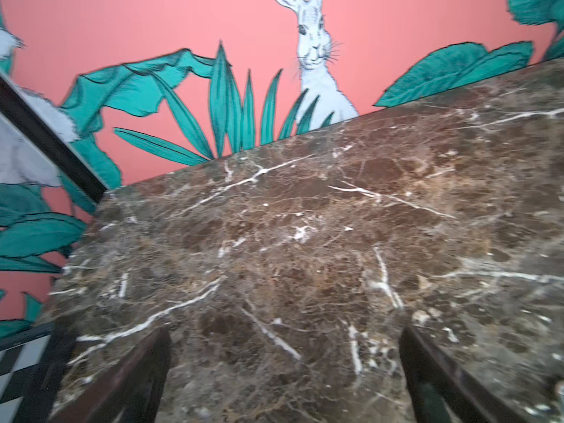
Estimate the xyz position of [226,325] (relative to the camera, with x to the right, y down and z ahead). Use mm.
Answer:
(-63, 122, 275)

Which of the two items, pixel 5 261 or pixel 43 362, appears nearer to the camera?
pixel 43 362

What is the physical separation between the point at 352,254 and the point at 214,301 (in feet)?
0.588

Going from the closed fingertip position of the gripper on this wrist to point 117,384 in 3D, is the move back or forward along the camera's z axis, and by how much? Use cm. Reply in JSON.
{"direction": "back", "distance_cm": 2.7}

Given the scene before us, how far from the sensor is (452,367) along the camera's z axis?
0.232 ft

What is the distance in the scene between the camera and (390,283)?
262mm

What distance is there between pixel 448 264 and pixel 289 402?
0.209 m

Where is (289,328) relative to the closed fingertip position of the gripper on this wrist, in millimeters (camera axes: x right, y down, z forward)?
(8, 68, 162)

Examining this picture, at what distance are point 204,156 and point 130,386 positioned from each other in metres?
0.515

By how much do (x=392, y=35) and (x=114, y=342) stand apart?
636 millimetres

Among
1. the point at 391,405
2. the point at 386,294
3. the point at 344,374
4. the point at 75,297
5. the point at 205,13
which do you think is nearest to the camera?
the point at 391,405

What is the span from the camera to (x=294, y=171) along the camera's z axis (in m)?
0.424

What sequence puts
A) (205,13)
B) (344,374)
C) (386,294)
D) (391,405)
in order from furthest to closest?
(205,13) → (386,294) → (344,374) → (391,405)

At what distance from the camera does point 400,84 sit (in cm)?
49.9

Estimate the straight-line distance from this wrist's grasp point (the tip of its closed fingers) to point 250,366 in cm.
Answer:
17.9

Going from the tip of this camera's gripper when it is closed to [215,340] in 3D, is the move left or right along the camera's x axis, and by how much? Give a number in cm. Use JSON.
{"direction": "left", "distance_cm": 7.3}

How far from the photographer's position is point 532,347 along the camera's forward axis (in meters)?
0.203

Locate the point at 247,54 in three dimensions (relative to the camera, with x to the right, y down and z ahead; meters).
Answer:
(-0.063, -0.270, 0.428)

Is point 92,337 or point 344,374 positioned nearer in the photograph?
point 344,374

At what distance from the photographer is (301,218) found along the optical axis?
1.154 ft

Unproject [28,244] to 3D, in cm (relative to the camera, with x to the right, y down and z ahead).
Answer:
(-42.6, 5.2, 39.9)

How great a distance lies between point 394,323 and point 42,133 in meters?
0.649

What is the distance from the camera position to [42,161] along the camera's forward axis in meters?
0.455

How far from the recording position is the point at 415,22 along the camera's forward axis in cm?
43.1

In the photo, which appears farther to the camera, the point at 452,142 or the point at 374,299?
the point at 452,142

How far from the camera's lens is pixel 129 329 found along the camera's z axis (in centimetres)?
29.9

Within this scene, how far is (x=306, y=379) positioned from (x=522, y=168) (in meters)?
0.373
